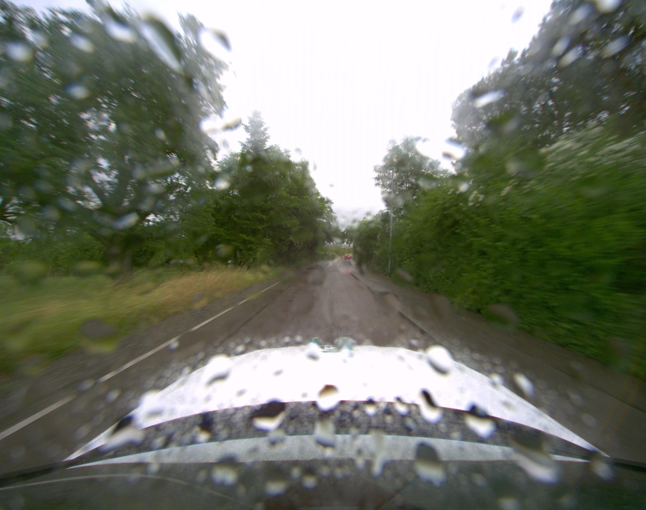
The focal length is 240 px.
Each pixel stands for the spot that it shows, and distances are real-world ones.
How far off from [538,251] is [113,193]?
12579 mm

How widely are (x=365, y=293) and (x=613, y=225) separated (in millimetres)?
6926

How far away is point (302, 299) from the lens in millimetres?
8330

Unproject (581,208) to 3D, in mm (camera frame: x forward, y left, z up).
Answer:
(3853, -4045, 711)

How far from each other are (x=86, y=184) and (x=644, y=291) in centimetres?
950

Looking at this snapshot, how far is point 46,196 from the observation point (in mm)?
6195

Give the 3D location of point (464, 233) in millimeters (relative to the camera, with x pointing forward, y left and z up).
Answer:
(6509, -3701, 520)

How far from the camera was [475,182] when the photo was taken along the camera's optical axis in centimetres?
678

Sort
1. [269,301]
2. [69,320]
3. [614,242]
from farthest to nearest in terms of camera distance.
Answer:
[269,301], [69,320], [614,242]

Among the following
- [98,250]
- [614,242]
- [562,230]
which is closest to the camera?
[614,242]

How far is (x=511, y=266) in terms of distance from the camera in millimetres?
4660

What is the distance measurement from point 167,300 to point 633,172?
9480 millimetres

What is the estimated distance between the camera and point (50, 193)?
6.56 metres

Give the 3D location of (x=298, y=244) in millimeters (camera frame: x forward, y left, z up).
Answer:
(18422, 2226, 698)

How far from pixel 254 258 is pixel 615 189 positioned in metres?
15.4

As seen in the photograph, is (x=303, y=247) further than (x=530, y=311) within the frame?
Yes

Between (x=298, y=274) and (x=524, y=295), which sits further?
(x=298, y=274)

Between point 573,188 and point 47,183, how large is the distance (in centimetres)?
1123

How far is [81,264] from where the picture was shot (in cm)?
2153

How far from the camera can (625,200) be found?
3.39 metres

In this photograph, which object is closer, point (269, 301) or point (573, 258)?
point (573, 258)

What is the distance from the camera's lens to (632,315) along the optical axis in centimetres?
336

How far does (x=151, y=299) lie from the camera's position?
16.8ft
